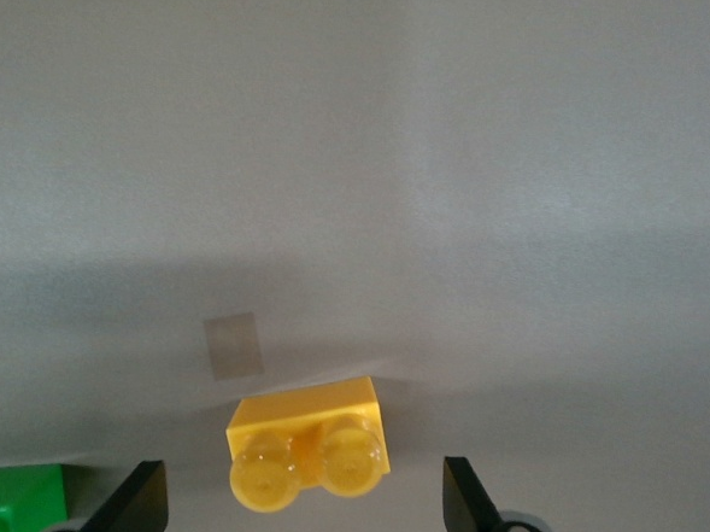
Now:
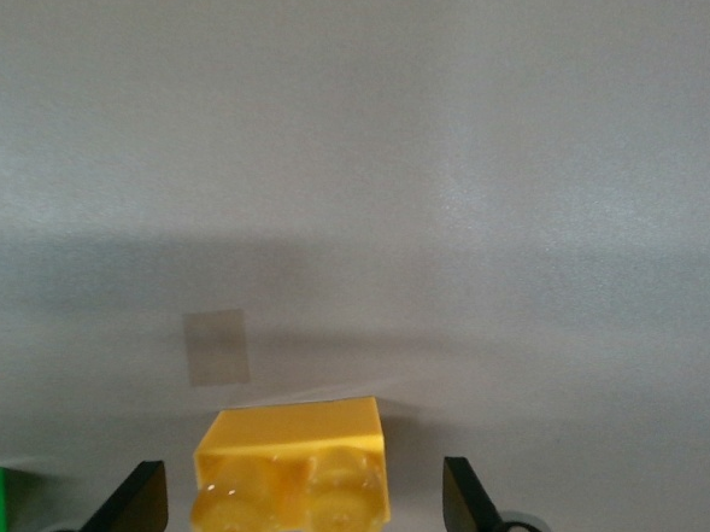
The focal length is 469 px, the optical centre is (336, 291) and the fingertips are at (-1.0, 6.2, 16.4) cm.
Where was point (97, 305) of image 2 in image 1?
[129, 319]
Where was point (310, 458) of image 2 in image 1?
[321, 425]
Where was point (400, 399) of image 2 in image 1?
[392, 376]
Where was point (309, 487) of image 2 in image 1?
[322, 447]
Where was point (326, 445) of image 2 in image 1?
[332, 414]
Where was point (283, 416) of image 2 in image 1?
[295, 397]
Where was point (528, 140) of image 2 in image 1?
[477, 152]
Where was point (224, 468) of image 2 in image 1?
[252, 440]
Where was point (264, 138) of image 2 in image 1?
[259, 168]
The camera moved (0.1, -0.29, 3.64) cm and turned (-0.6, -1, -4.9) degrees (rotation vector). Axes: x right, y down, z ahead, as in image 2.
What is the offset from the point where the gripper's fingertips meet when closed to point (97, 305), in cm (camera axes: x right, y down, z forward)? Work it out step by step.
In image 1: (129, 319)
Lens distortion: small
Without the rotation = (129, 319) rotated by (0.6, 1, 4.9) degrees = (137, 297)
Parallax in x = 137 - 97 = 40 px
Pixels from centre = 137 - 336 = -199 px
Depth = (focal length · move right - pixels from centre · move ahead) / parallax = (469 · 0.1 - (-199) · 3.64) / 40 = (46.9 - (-724.36)) / 40 = 771.26 / 40 = 19.3 cm
Right of the camera = (x - centre x) · depth / focal length = (97 - 336) · 19.3 / 469 = -9.8 cm
Down from the camera = (y - centre y) · depth / focal length = (305 - 291) · 19.3 / 469 = 0.6 cm
Offset = (right, down, depth) - fingertips = (-9.8, 0.6, 19.3) - (-1.0, 6.2, 16.4) = (-8.8, -5.6, 2.9) cm
Between the fingers? no
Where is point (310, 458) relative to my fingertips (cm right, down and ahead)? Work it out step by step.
In image 1: (321, 425)
Lens distortion: small
Without the rotation = (321, 425) rotated by (0.6, 1, 4.9) degrees = (318, 418)
Parallax in y = 418 - 458 = -40 px
Pixels from centre = 418 - 291 = 127 px
Depth = (focal length · move down - pixels from centre · move ahead) / parallax = (469 · (-0.29) - 127 · 3.64) / (-40) = (-136.01 - 462.28) / (-40) = -598.29 / (-40) = 15.0 cm
Right of the camera = (x - centre x) · depth / focal length = (310 - 336) · 15.0 / 469 = -0.8 cm
Down from the camera = (y - centre y) · depth / focal length = (458 - 291) · 15.0 / 469 = 5.3 cm
Offset = (right, down, depth) - fingertips = (-0.8, 5.3, 15.0) - (-1.0, 6.2, 16.4) = (0.2, -0.9, -1.4) cm
Between the fingers? maybe
